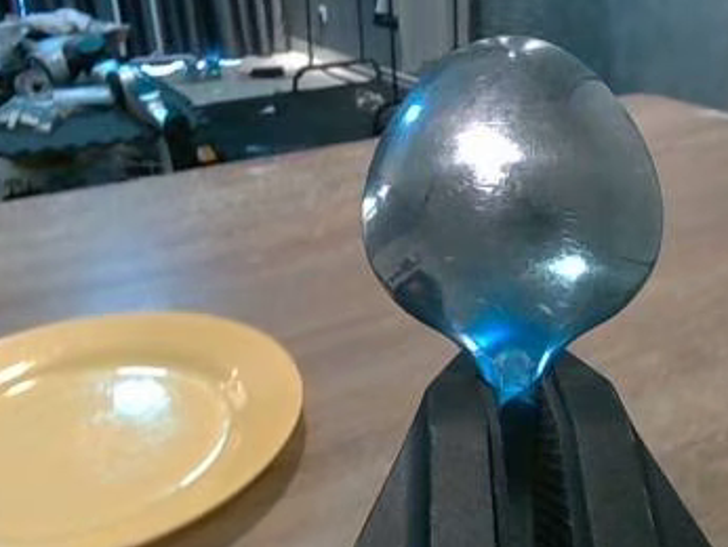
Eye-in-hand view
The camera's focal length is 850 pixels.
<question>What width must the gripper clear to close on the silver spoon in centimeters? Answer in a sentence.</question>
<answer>From the image, the width of the silver spoon is estimated at 4.4 centimetres.</answer>
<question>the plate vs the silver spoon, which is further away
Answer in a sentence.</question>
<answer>Of the plate and the silver spoon, the camera is farther from the plate.</answer>
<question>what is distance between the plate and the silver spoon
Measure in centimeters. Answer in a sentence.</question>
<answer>The distance separating the plate and the silver spoon is roughly 36.2 centimetres.</answer>
